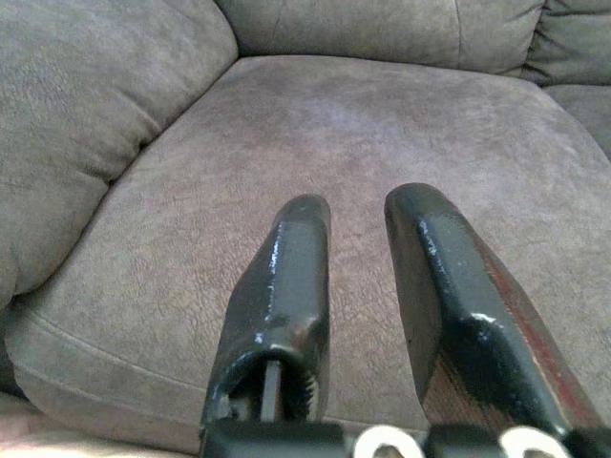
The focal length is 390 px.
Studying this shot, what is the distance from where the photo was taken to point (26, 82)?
28.7cm

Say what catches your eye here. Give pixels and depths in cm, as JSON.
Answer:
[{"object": "seat cushion", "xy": [362, 124], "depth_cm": 39.5}]

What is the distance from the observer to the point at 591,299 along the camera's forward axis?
0.919 feet

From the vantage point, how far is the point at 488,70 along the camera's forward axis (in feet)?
1.901

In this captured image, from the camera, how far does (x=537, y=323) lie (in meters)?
0.062

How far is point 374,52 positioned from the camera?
1.881 ft

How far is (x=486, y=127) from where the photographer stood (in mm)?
407

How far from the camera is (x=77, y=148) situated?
0.299 m

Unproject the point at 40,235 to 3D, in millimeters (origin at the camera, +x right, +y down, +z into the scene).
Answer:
(-183, 8, 266)

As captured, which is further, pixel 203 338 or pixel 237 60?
pixel 237 60

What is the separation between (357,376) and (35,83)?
0.318m

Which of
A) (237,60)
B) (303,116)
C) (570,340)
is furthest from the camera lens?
(237,60)

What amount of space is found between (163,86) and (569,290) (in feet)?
1.366

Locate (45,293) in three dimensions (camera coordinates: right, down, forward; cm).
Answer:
(-18.9, 5.1, 28.0)

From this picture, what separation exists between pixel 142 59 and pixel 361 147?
0.241 m

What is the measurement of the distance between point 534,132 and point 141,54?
0.420m

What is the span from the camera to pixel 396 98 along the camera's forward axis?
446mm

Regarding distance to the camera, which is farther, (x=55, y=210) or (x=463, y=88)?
(x=463, y=88)
